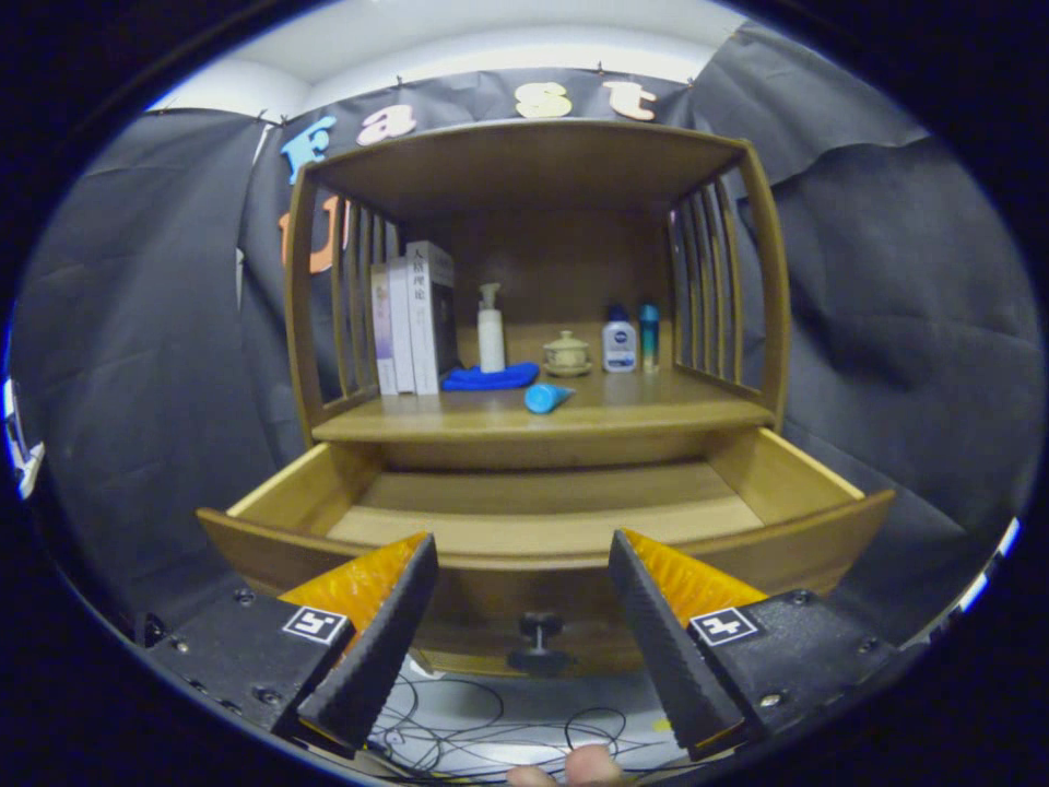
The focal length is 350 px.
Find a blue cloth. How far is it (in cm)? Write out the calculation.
Location: (491, 378)
Opposite edges: (440, 382), (538, 374)
Apparent size = √((538 - 440)² + (382 - 374)²) = 98 px
Physical size ≈ 15.8 cm
Distance from the camera = focal length · physical size / apparent size = 350 · 15.8 / 98 = 56.4 cm
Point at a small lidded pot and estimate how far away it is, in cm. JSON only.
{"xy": [567, 353], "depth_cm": 58.4}
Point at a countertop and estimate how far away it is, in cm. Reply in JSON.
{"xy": [652, 413], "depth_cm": 36.5}
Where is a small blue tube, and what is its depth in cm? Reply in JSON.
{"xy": [545, 397], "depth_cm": 39.2}
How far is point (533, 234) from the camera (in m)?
0.603
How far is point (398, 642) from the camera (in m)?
0.075
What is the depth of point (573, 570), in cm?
14.6
